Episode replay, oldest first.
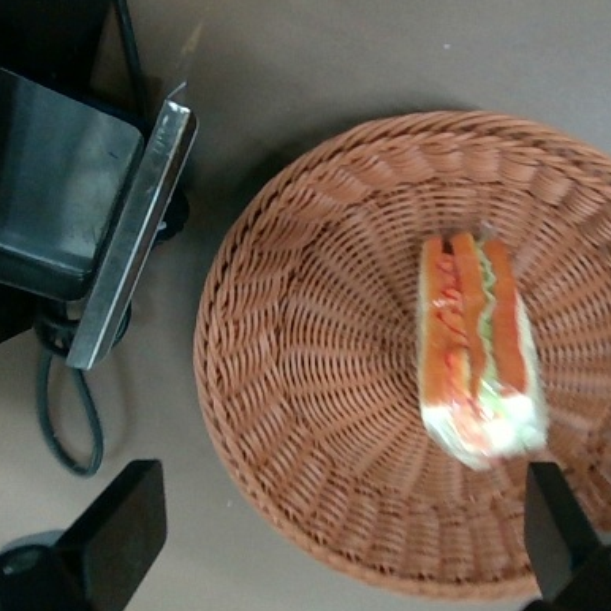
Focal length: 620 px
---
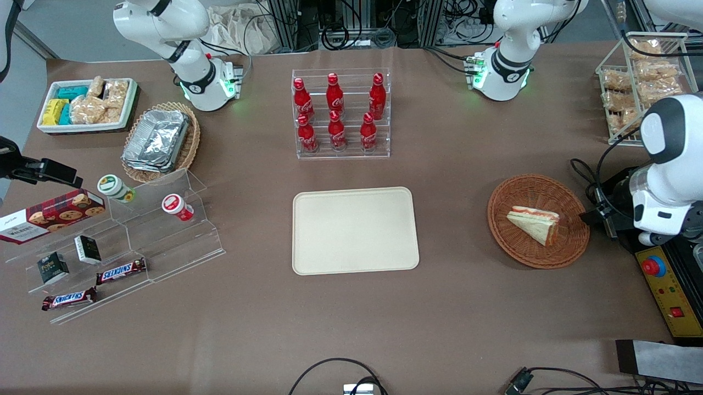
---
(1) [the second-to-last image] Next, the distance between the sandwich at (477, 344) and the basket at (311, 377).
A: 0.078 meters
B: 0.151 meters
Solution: B
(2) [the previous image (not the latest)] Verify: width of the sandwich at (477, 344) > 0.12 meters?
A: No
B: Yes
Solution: A
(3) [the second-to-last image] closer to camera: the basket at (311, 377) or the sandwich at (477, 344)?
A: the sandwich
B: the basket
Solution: A
